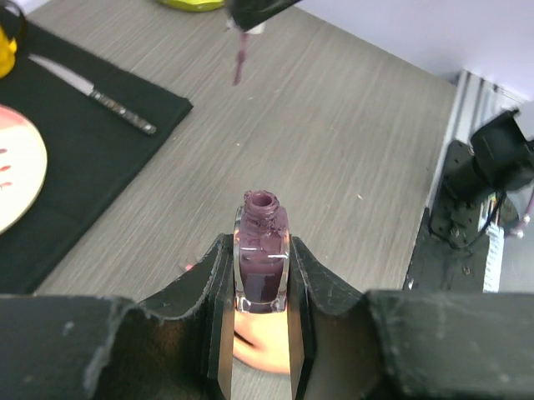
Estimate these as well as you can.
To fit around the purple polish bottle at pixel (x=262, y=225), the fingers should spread 1.9 cm.
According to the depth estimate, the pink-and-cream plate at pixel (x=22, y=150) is 40.0 cm from the camera.
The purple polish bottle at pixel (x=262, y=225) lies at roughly 11.8 cm from the camera.
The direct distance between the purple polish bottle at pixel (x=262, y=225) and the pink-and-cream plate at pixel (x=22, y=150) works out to 41.9 cm.
